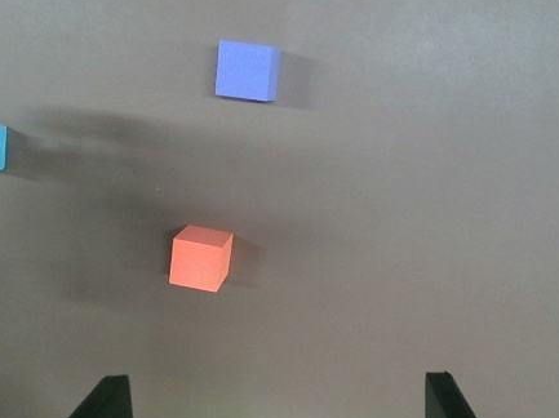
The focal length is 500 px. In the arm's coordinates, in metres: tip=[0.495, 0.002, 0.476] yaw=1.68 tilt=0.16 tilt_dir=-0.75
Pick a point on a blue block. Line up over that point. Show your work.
Blue block: pixel (247, 66)
Spot straight below the gripper: (345, 165)
Gap right in the image: about -0.107 m
Gap up in the image: about 0.119 m
Image right, in the arm's axes = (cos(yaw), sin(yaw)) = (cos(1.68), sin(1.68)) = (-0.109, 0.994)
Image up, in the arm's axes = (-sin(yaw), cos(yaw)) = (-0.994, -0.109)
Move = gap right * image right + gap up * image up = -0.107 * (-0.109, 0.994) + 0.119 * (-0.994, -0.109) = (-0.107, -0.119) m
Target = tip + move = (0.495, 0.002) + (-0.107, -0.119) = (0.388, -0.117) m
Length of the move = sqrt((-0.107)^2 + (-0.119)^2) = 0.160 m
Lined up to begin with (within 0.02 m)? 0.160 >= 0.02, so no
